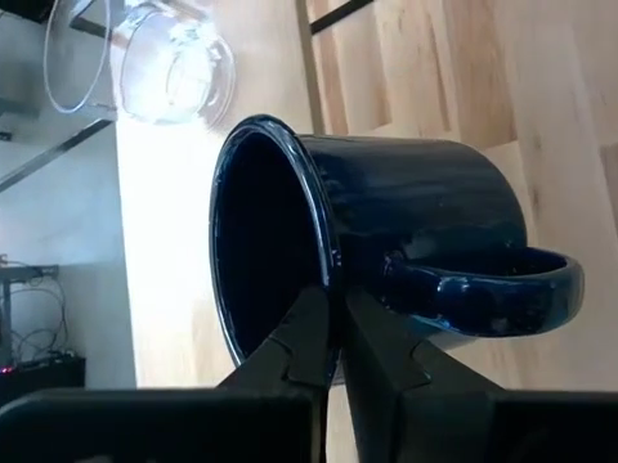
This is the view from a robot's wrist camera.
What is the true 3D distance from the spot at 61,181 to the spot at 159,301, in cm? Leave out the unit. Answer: 280.6
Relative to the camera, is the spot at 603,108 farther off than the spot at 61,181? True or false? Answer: False.
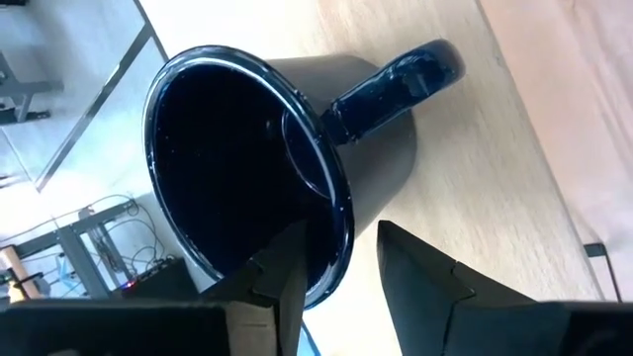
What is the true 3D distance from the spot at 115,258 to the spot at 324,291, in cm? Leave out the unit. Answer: 313.2
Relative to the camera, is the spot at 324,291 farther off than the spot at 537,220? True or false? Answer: False.
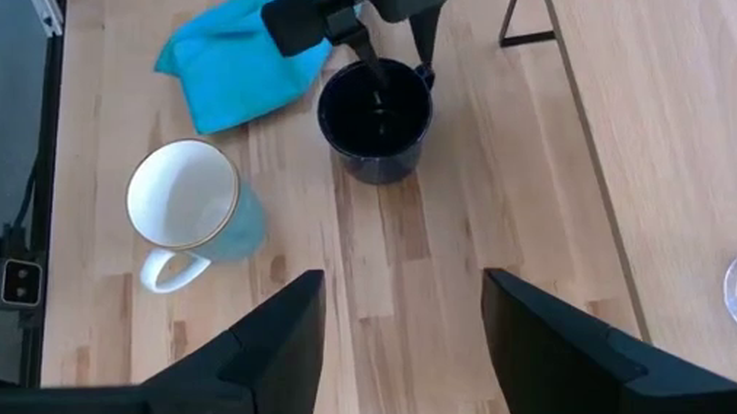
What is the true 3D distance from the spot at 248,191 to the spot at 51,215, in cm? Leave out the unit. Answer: 26.9
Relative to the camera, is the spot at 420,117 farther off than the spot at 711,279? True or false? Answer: True.
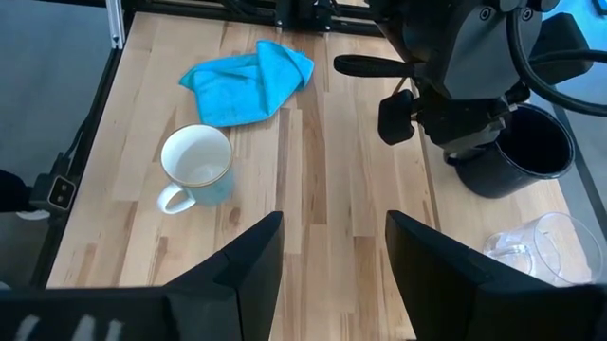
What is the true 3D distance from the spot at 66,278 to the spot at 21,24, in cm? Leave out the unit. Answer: 195.6
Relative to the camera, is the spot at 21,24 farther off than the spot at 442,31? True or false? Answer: True.
